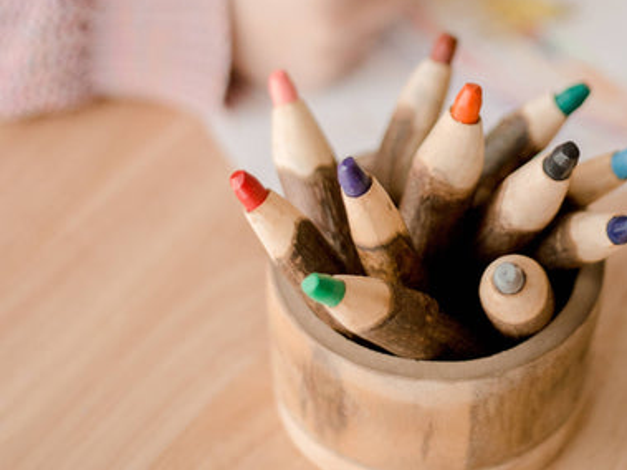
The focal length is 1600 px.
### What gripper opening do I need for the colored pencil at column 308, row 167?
Approximately 0.6 inches.

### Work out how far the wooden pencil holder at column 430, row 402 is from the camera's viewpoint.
Approximately 14.7 inches.

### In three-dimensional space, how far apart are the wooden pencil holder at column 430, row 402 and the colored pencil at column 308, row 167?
Approximately 2.6 inches.

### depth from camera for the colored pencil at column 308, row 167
Approximately 15.4 inches.

